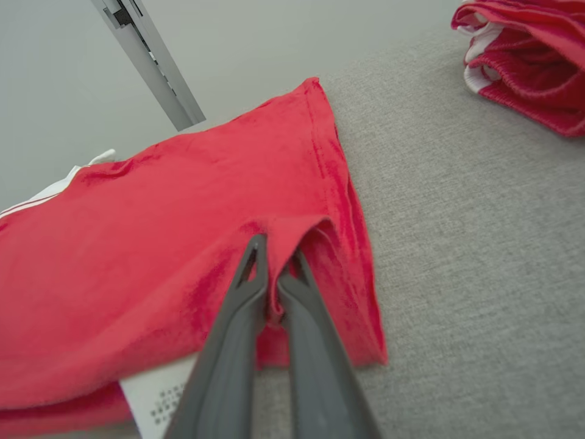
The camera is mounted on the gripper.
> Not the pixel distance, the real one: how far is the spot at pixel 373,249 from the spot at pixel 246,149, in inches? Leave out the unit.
5.4
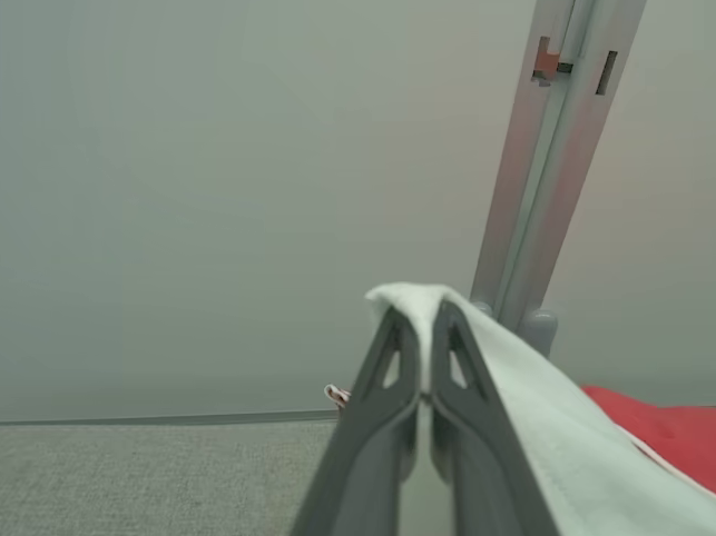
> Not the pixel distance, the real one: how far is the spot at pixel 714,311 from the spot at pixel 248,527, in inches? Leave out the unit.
21.6
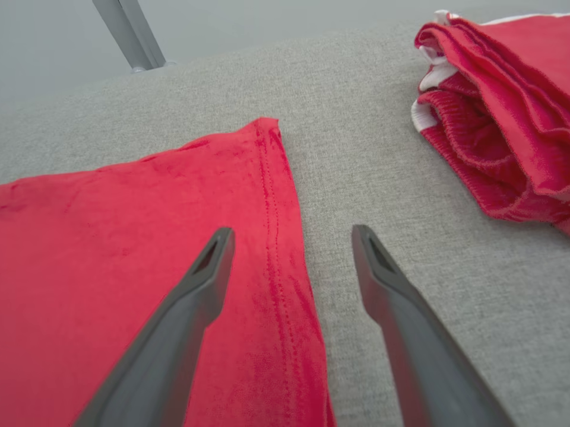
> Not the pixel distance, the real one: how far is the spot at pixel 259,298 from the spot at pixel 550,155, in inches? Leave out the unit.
5.0
